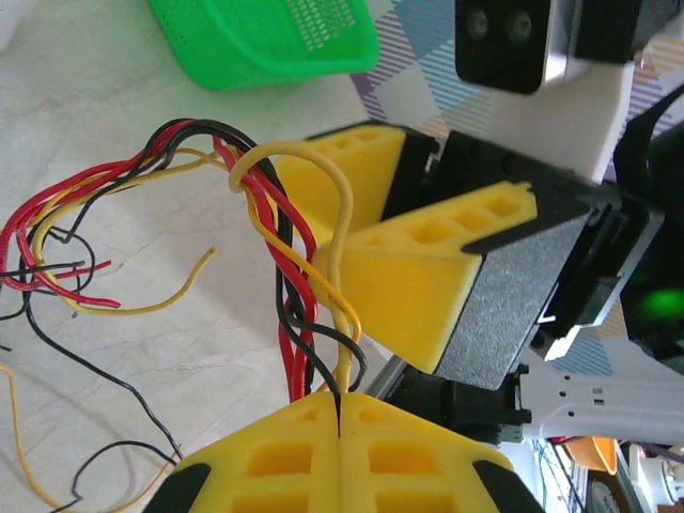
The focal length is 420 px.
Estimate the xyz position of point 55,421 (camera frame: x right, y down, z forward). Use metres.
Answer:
(-0.174, 0.102, 0.258)

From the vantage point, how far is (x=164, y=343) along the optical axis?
32.1 cm

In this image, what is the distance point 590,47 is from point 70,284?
314mm

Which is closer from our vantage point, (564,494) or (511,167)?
(511,167)

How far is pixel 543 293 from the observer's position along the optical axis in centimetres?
11.3

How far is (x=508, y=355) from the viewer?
0.12 meters

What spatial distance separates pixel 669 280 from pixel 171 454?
1.064ft

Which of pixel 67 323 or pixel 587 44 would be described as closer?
pixel 587 44

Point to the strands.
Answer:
(289, 247)

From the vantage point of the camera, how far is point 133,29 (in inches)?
14.69

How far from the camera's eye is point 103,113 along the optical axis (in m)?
0.33

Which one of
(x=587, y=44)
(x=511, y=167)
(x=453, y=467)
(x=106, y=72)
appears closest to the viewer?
(x=453, y=467)

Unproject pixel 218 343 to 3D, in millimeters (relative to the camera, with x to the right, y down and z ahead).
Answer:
(-99, 73, 355)

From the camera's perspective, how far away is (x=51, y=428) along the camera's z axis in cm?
25.6

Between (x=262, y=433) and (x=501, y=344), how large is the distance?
0.238ft

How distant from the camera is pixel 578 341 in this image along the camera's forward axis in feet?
2.28

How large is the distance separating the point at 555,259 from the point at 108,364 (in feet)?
0.95

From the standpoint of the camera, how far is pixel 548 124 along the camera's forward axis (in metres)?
0.14
